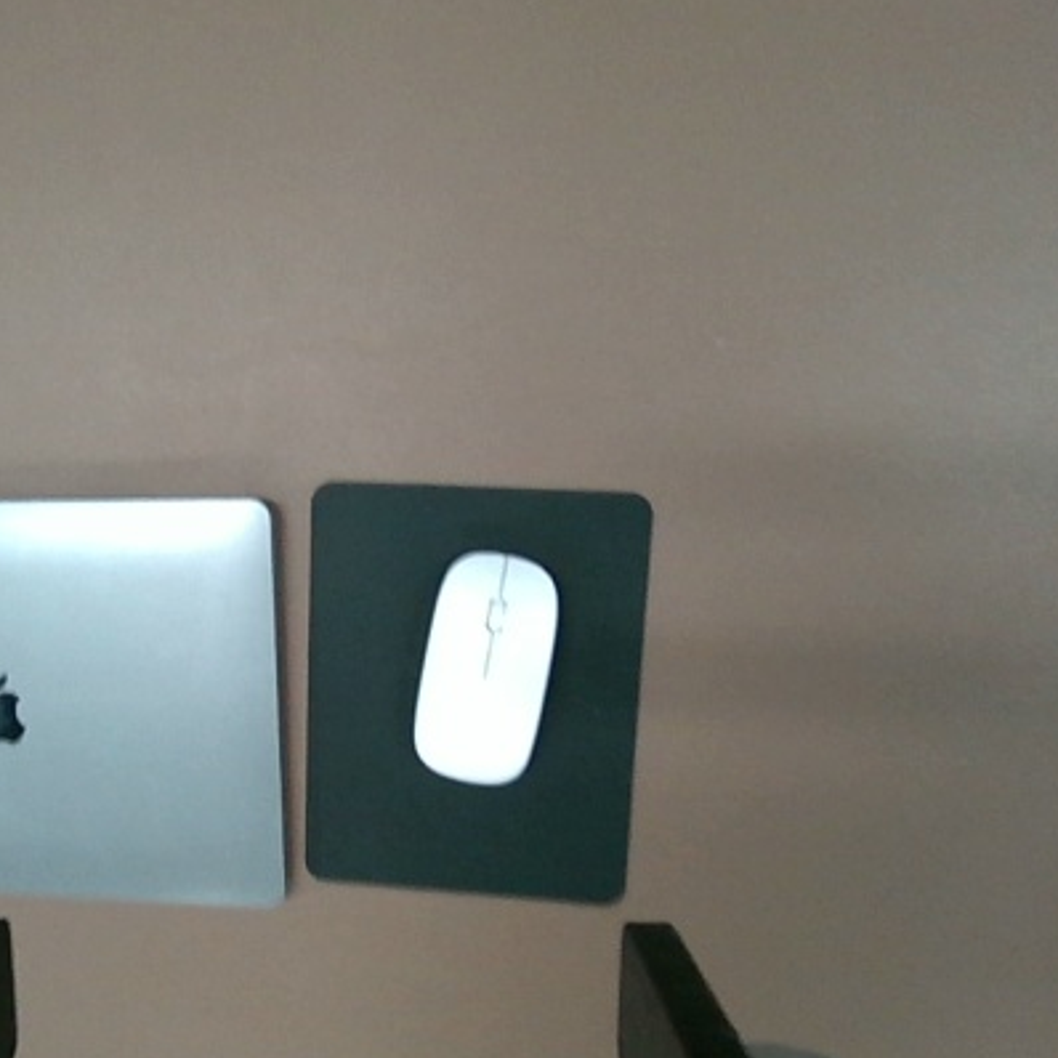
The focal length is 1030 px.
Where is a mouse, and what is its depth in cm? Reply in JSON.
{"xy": [498, 607], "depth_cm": 48.3}
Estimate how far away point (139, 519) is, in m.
0.512
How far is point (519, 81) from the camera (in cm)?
46.4
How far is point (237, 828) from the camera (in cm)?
53.3
